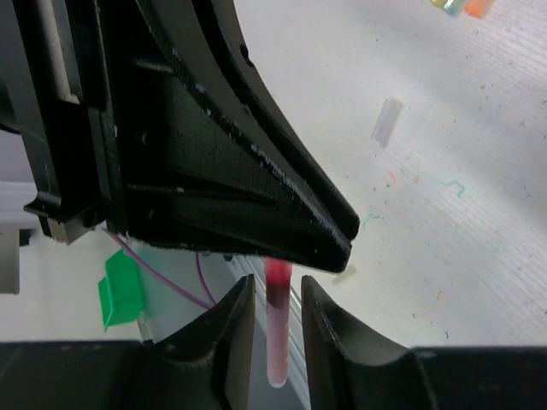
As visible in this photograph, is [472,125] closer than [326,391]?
No

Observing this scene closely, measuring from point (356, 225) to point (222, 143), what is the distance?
0.062 meters

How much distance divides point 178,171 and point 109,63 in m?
0.037

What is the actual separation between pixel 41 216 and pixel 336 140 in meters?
0.312

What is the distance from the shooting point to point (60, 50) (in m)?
0.087

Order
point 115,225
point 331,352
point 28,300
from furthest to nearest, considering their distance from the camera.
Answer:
point 28,300 > point 115,225 > point 331,352

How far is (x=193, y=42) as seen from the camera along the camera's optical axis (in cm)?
9.3

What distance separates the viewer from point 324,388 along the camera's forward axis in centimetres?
7.2

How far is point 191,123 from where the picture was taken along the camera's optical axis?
10.3cm

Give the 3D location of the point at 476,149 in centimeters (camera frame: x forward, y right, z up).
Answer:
(26.2, 15.4, 4.8)

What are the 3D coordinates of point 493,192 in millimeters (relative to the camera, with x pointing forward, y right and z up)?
(254, 162, 14)

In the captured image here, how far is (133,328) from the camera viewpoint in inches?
36.78

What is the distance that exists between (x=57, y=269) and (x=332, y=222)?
1.162 m

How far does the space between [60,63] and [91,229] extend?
5.3cm

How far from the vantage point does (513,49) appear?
0.792 feet

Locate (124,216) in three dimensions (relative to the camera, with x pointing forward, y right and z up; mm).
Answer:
(113, -53, -2)

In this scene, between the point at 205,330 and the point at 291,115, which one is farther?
the point at 291,115

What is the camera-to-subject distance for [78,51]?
0.274 ft

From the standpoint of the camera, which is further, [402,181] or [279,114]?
[402,181]

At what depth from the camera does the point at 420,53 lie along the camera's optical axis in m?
0.295

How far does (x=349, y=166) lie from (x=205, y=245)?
0.267 m

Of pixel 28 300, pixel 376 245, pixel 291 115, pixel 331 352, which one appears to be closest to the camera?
pixel 331 352

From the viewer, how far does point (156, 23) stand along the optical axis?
0.271 ft
